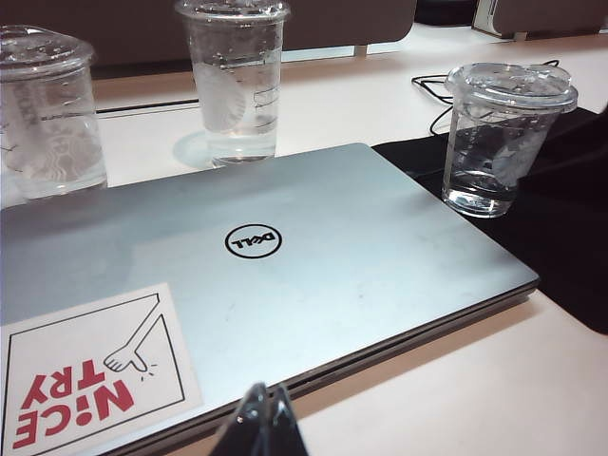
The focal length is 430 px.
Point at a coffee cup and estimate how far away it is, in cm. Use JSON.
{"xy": [499, 142], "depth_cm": 33.5}
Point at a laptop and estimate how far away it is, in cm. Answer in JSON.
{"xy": [286, 257], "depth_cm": 29.6}
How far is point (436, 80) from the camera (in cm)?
70.9
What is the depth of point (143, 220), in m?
0.326
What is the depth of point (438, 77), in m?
0.724
